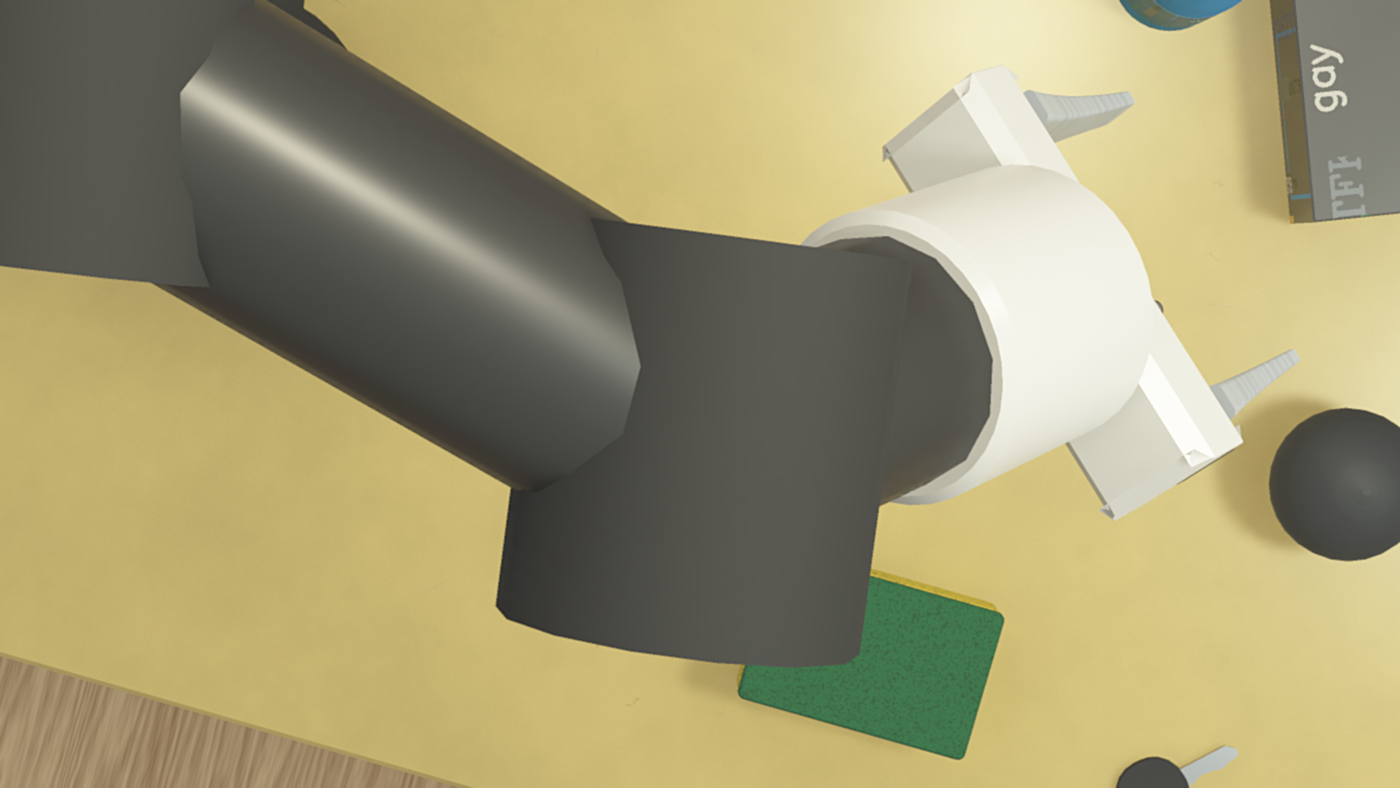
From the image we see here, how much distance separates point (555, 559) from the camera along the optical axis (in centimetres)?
54.8

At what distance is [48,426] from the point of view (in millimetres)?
995

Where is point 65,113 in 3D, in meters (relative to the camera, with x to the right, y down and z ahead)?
(-0.120, -0.053, 0.493)

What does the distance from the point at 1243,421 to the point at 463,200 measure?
1.748 ft

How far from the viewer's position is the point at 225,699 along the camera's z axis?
1000 millimetres

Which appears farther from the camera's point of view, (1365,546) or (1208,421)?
(1365,546)

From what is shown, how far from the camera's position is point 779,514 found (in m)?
0.541

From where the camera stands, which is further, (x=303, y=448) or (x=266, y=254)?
(x=303, y=448)

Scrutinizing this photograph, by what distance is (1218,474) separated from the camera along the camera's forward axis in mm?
995

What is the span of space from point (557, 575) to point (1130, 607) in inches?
19.41

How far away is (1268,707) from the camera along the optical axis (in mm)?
1000

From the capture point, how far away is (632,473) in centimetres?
53.8

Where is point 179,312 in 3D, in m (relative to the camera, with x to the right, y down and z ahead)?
(-0.198, -0.031, 0.992)

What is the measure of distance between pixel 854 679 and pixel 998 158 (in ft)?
1.100

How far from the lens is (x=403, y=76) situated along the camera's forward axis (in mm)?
987

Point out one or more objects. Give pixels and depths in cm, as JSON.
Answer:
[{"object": "ball", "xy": [1339, 484], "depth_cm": 94.0}]

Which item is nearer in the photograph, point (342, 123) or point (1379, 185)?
point (342, 123)

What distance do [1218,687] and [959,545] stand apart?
0.371ft
